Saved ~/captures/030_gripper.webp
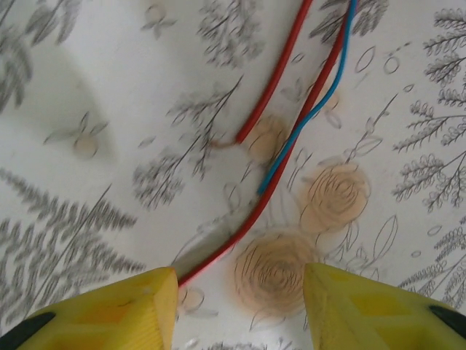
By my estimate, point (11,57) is 9.3 cm from the camera.
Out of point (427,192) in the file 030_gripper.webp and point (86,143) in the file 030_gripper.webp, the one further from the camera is point (427,192) in the file 030_gripper.webp.
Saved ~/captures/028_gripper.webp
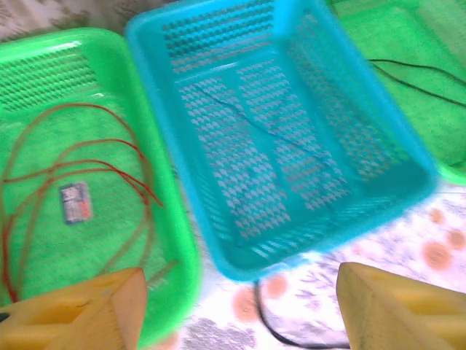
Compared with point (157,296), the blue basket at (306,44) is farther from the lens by 8.7 cm.
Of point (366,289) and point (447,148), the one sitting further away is point (447,148).
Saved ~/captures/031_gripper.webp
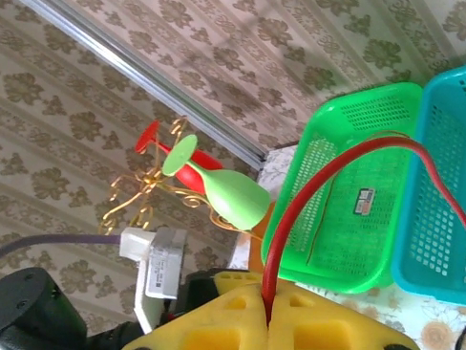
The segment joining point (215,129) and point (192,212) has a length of 22.3 cm.
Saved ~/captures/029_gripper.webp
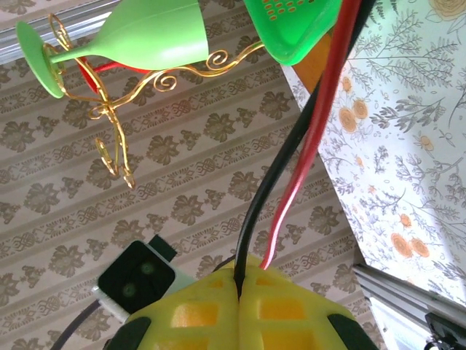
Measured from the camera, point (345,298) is 63.7 cm away.
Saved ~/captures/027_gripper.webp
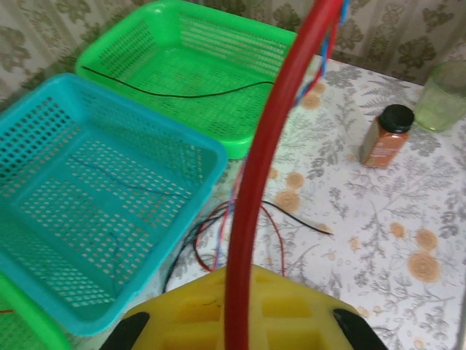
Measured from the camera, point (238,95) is 55.6 cm away.
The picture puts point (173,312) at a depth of 6.6 cm.
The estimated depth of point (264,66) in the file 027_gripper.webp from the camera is 55.7 cm.
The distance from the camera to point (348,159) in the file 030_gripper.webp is 11.5 cm.
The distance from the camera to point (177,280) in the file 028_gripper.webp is 27.9 cm.
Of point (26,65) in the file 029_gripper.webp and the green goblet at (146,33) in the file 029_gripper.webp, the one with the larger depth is point (26,65) in the file 029_gripper.webp.
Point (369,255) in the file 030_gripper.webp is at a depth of 12.4 cm.
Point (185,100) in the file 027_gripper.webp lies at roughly 56.0 cm from the camera.
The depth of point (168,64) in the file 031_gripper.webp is 86.2 cm.
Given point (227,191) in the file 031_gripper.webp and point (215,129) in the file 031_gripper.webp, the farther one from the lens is point (215,129) in the file 031_gripper.webp.
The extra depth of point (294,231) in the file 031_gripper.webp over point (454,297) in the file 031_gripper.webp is 32.8 cm.
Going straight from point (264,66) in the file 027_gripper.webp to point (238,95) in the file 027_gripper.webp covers 7.8 cm.
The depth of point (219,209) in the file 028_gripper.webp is 38.2 cm.
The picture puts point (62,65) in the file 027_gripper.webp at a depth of 51.7 cm.
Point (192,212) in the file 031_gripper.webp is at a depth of 95.9 cm.
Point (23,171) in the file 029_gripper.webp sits 59.3 cm from the camera.
